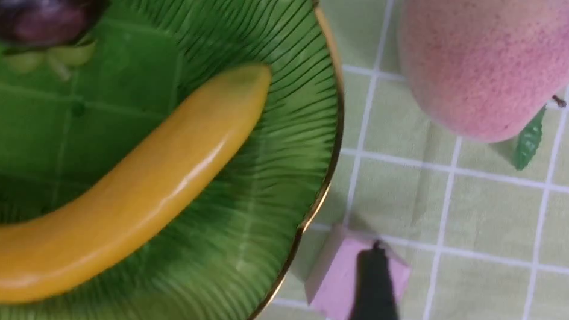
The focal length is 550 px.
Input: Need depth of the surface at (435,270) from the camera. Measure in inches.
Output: 11.2 in.
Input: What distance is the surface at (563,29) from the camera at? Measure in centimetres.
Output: 19.6 cm.
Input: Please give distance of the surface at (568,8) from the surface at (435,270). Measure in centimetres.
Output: 14.4 cm.
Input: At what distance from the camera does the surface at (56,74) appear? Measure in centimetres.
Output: 26.5 cm.
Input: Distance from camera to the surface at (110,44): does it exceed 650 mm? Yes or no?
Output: No.
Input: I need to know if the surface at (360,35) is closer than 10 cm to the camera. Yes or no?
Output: No.
